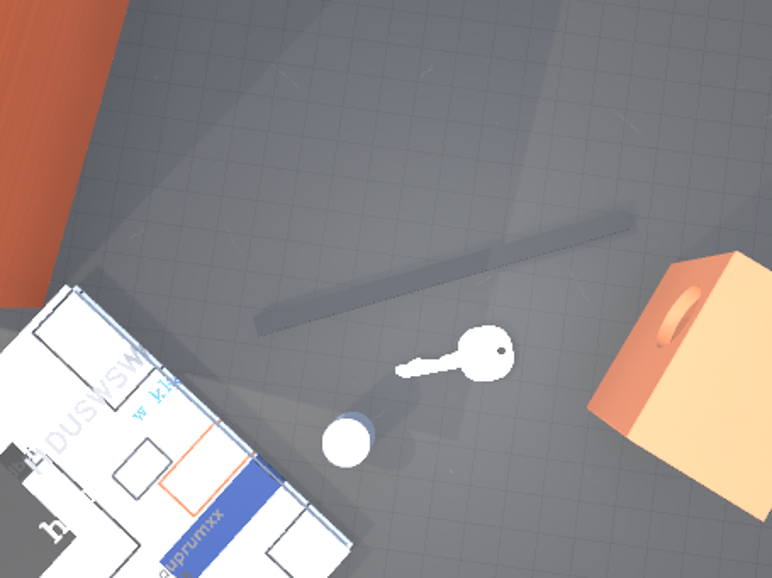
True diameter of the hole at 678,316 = 1.1 in
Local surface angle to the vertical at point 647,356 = 0 degrees
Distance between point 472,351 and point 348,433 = 2.5 in
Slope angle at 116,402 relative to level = 0 degrees
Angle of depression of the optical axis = 85 degrees
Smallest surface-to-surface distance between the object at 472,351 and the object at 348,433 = 0.9 in
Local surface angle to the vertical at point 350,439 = 90 degrees
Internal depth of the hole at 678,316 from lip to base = 0.2 in
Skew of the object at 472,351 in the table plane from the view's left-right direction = 10 degrees
